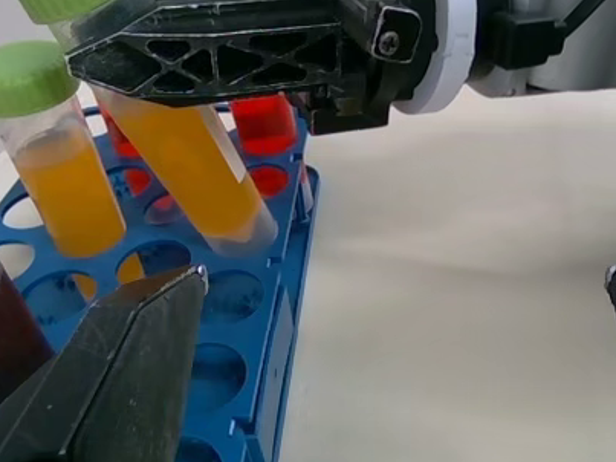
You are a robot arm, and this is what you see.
### Length of the straight line joining the point at (326, 436) and the yellow tube near (184, 149)?
~113 mm

### Check whether the distance from the camera to the yellow tube near (184, 149) is below 500 mm. Write 1 for yes and 0 for no.
1

### Estimate how far from the lens the point at (228, 233) is.
~224 mm

### Where along the depth axis is the point at (31, 68), counting from the camera?
~197 mm

